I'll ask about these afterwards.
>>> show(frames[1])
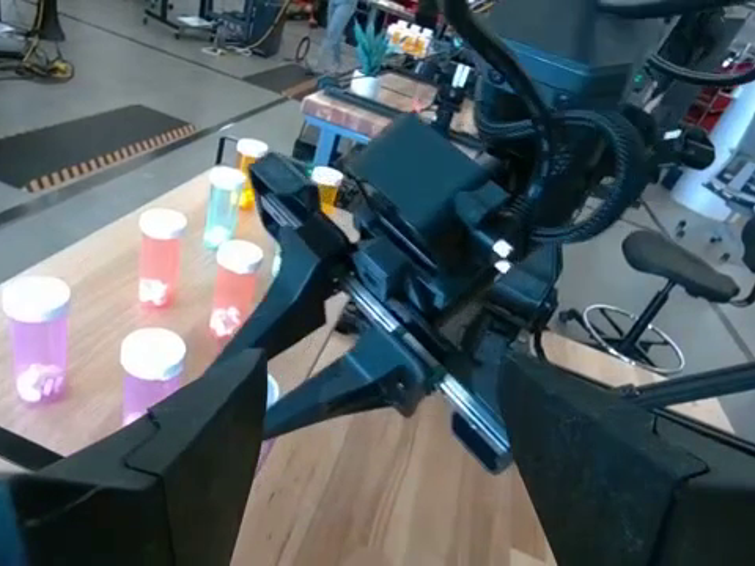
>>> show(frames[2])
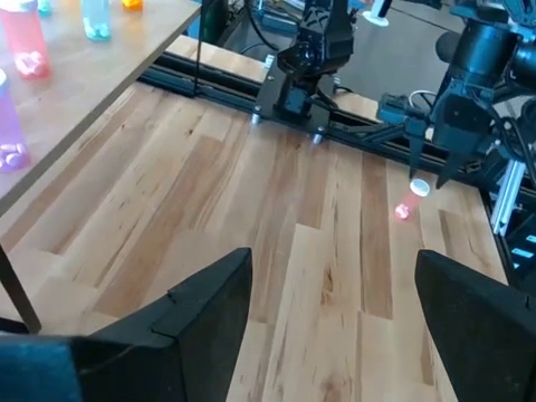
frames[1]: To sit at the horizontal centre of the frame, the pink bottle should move right.
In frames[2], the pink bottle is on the left.
